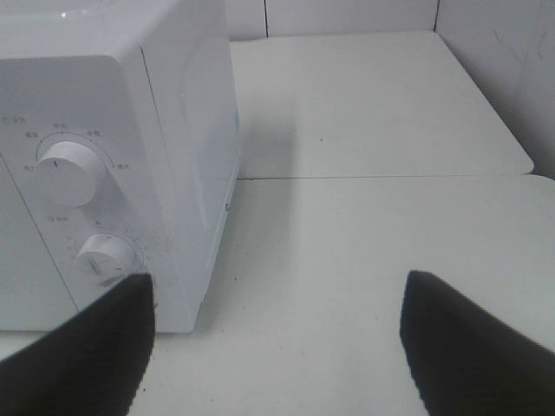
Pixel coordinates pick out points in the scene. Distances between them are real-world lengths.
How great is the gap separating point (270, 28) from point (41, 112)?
2.845ft

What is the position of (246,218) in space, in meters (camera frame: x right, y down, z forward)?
(-0.037, 0.033, 0.514)

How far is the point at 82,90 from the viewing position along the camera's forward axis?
0.243 meters

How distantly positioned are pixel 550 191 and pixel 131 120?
1.638 feet

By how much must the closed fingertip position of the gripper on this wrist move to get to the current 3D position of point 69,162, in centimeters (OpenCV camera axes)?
(-11.9, -4.8, 13.0)

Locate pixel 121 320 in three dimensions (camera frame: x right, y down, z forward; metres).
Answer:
(-0.034, 0.029, 0.096)

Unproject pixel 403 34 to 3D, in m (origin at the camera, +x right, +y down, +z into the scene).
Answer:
(0.307, -0.382, 1.061)

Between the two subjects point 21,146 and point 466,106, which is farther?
point 466,106

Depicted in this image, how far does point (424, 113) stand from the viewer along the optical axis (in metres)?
0.712

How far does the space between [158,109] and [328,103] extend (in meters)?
0.521

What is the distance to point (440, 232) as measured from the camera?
0.476 metres

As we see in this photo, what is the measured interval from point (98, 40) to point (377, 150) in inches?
17.66

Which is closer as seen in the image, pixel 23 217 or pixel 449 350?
pixel 449 350

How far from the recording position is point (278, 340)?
0.375 m

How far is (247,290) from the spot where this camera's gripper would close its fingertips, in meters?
0.311

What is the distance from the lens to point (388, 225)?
1.607 ft

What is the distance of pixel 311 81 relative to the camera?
0.850 meters

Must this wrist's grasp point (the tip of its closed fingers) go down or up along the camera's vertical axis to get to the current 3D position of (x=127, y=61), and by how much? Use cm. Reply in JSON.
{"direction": "up", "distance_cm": 10.3}

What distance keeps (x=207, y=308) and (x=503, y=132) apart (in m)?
0.506

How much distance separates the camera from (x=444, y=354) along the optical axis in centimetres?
9.6

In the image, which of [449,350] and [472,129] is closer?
[449,350]

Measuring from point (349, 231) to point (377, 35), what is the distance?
74.0 cm

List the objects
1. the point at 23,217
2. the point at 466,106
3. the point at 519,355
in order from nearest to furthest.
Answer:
the point at 519,355 → the point at 23,217 → the point at 466,106

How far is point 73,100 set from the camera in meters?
0.247

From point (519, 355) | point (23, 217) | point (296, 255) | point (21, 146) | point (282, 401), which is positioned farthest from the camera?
point (296, 255)

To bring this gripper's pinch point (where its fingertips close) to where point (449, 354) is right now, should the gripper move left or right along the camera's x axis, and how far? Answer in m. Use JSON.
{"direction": "right", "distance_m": 0.037}

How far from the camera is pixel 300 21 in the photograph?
1.025 metres
